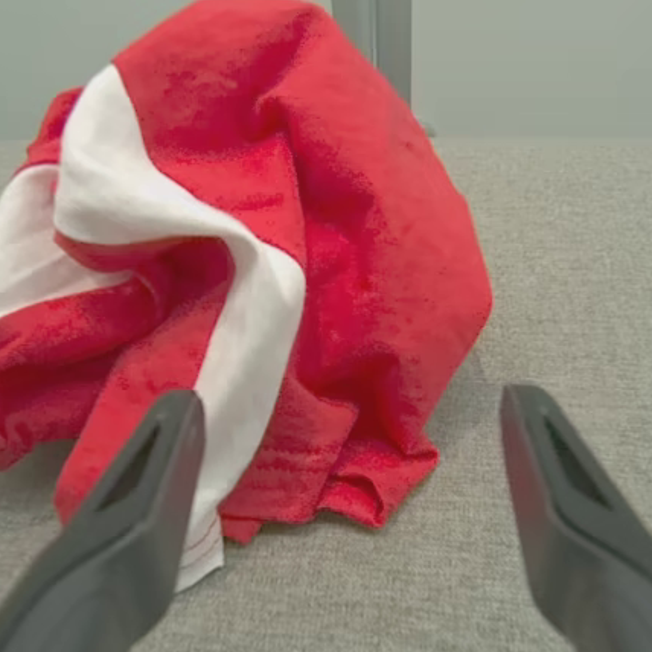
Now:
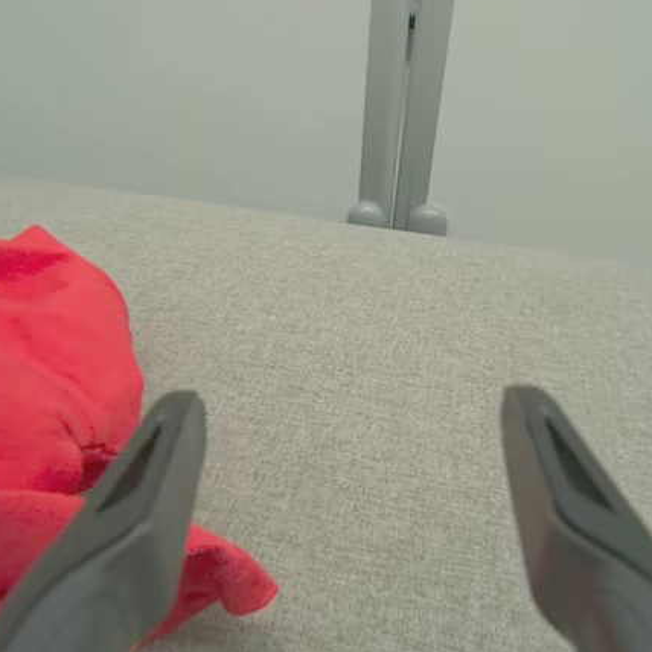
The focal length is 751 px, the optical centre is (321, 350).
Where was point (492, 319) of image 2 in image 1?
[497, 208]
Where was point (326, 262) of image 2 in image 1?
hidden
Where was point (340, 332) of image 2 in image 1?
hidden
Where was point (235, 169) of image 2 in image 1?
hidden
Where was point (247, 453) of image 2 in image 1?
hidden
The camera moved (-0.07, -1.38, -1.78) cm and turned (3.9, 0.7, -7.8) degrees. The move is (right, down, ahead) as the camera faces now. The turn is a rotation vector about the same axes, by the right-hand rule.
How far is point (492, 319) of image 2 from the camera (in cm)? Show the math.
Same point in image 1: (497, 208)
Lens distortion: small
With the camera's turn undone = (497, 208) rotated by (-3.9, -0.7, 7.8) degrees = (500, 285)
Shift in y = 285 - 319 = -34 px
Pixels from centre = 285 - 350 = -65 px
Depth = (focal length * move down - pixels from centre * move ahead) / shift = (751 * (-1.38) - (-65) * (-1.78)) / (-34) = (-1036.38 - 115.7) / (-34) = -1152.08 / (-34) = 33.9 cm
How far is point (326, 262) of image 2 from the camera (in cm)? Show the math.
Same point in image 1: hidden, so can't triangulate
Depth ~ 37.9 cm
